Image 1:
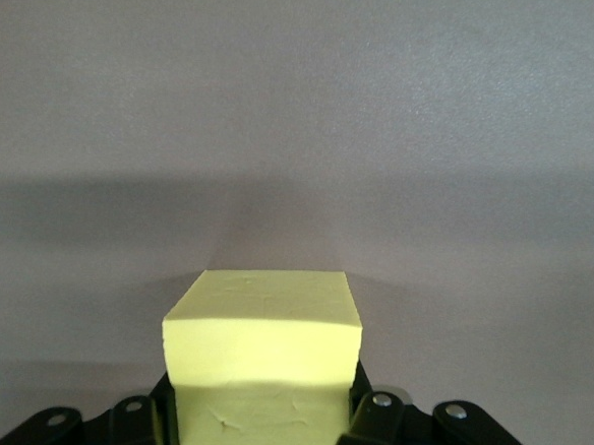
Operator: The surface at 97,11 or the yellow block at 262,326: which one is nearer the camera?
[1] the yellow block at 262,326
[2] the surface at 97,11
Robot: [1]
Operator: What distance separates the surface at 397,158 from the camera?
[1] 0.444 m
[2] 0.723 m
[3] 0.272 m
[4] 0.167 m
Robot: [4]
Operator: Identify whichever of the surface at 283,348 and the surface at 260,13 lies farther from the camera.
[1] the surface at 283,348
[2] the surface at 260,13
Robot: [2]
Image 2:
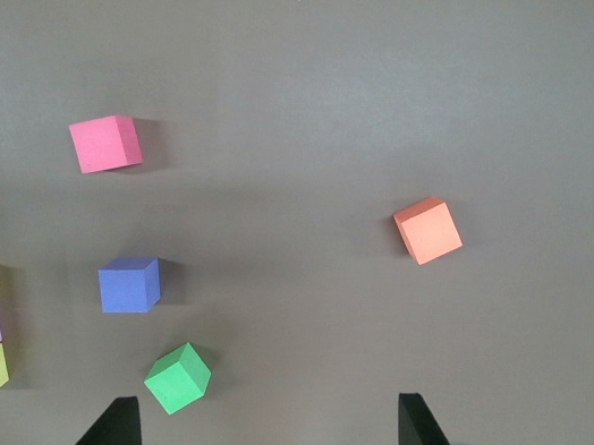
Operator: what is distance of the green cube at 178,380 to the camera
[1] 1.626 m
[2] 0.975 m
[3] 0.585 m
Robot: [3]
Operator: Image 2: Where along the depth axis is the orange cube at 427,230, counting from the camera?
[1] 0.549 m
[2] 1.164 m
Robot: [1]
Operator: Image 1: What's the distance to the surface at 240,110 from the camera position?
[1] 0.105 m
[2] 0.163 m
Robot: [2]
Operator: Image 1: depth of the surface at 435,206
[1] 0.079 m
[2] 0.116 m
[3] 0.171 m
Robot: [3]
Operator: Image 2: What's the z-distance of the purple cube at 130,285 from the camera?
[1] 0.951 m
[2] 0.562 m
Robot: [2]
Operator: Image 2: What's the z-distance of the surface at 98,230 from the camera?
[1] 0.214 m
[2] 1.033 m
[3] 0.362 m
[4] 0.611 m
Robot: [4]
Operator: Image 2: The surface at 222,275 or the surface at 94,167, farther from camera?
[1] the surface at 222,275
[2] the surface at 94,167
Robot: [1]
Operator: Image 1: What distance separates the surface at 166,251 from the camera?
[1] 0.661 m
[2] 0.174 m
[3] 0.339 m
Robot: [2]
